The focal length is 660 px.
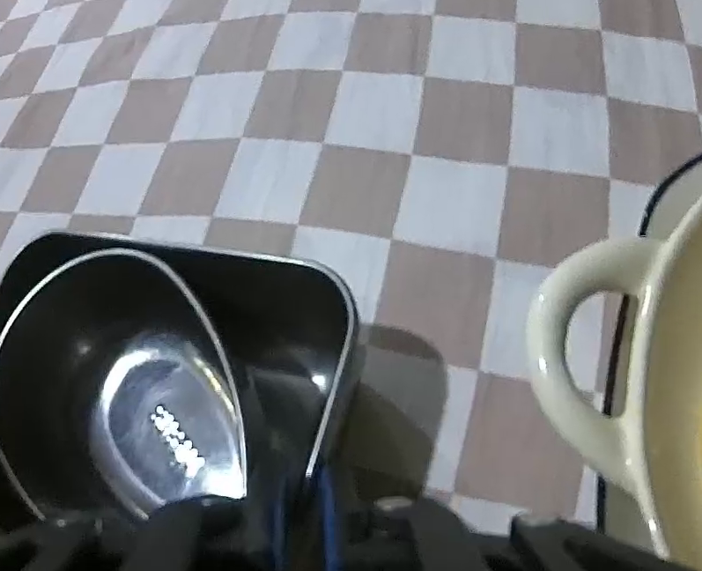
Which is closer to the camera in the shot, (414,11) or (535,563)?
(535,563)

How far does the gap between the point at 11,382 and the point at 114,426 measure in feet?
0.121

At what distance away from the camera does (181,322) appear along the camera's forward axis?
196mm

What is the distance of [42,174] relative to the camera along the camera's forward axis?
0.310 meters

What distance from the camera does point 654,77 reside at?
0.805 ft

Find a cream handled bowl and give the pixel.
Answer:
(580, 344)

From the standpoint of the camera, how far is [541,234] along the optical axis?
228 millimetres

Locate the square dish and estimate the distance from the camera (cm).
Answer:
(296,291), 19.0 cm

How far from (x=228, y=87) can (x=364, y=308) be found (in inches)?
5.43

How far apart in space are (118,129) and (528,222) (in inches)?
7.99

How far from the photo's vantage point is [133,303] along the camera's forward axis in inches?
7.76

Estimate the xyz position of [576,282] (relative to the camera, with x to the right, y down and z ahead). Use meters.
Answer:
(0.055, -0.001, 0.154)

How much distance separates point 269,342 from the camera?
209 mm

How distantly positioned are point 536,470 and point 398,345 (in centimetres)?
6.3

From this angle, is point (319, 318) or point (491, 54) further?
point (491, 54)

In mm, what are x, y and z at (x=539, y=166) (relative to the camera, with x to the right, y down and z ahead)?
(72, -46, 241)

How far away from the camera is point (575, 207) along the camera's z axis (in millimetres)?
229

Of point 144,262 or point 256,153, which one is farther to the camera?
point 256,153

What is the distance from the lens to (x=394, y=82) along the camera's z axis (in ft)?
0.904
